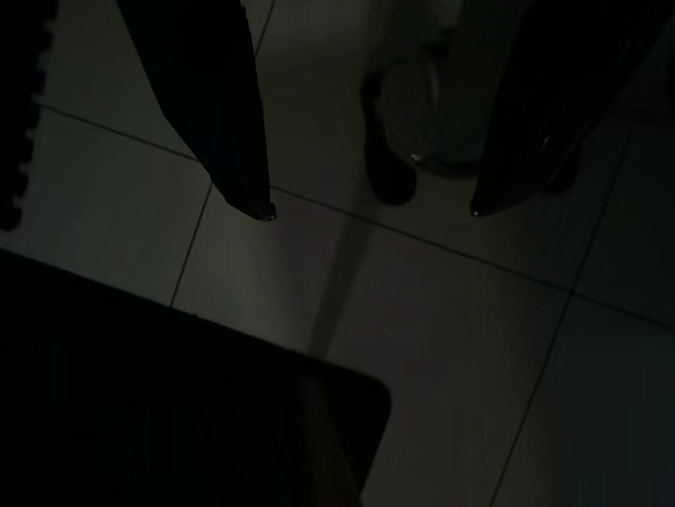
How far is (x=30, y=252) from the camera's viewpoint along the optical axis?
65.6 centimetres

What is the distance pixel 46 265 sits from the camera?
64.4cm

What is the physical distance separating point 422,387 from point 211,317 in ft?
1.14

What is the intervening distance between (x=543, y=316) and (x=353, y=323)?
0.29 meters

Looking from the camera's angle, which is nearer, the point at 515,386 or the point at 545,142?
the point at 545,142

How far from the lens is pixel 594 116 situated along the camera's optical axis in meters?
0.07

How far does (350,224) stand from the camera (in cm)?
63.4

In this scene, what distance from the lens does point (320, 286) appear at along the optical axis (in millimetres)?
643

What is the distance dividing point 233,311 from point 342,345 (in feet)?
0.58

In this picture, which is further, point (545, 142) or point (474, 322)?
point (474, 322)

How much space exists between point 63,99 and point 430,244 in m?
0.60

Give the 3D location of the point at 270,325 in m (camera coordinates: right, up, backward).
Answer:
(-0.104, -0.101, -0.650)

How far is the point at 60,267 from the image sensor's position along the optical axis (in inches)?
25.62

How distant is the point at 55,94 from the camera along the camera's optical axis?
0.63 m

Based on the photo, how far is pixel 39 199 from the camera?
2.118 feet

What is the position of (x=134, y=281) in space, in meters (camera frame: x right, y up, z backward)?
(-0.320, -0.033, -0.656)

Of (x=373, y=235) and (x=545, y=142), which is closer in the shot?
(x=545, y=142)

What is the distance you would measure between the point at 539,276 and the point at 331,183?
34.7 cm

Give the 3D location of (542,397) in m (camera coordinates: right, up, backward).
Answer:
(0.323, -0.216, -0.655)

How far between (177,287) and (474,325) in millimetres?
465

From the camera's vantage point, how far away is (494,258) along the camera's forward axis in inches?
24.99
